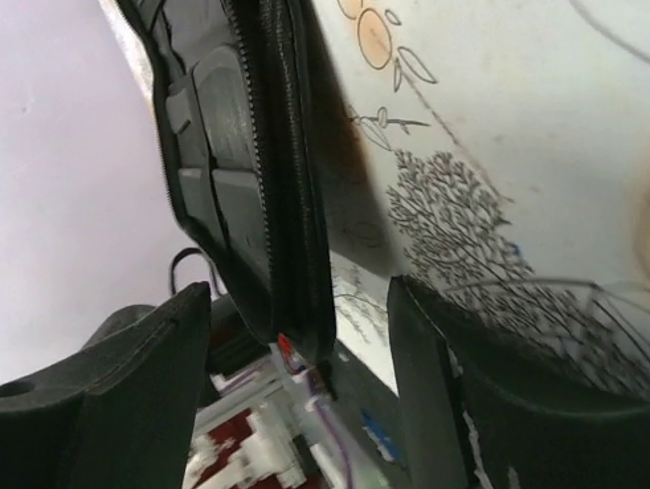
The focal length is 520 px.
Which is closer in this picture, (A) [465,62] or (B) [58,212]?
(A) [465,62]

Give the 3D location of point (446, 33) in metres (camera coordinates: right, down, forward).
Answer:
(0.019, -0.033, 0.082)

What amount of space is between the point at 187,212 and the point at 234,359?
0.143 m

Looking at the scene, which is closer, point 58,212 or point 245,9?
point 245,9

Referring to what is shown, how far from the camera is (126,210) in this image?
0.657 meters

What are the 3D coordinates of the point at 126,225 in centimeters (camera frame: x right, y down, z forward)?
(-25.7, -2.4, 66.3)

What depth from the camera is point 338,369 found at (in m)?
0.322

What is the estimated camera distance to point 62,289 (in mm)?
652

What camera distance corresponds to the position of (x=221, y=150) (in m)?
0.193

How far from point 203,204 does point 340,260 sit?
94 millimetres

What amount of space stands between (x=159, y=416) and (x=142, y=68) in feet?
1.467

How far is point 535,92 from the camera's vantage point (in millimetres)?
72

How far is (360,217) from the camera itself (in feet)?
0.508

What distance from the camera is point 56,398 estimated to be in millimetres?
67

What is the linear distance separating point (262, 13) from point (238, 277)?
0.367 feet

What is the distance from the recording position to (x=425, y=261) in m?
0.130

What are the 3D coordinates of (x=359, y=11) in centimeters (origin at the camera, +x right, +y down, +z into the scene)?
(0.7, -4.6, 10.1)

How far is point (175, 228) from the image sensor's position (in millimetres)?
690

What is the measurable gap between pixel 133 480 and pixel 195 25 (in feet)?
0.513

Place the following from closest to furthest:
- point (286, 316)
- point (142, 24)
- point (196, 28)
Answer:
1. point (286, 316)
2. point (196, 28)
3. point (142, 24)

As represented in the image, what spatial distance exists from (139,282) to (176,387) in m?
0.623

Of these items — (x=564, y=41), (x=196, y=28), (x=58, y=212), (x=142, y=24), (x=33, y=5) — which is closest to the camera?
(x=564, y=41)

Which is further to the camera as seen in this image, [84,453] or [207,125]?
[207,125]
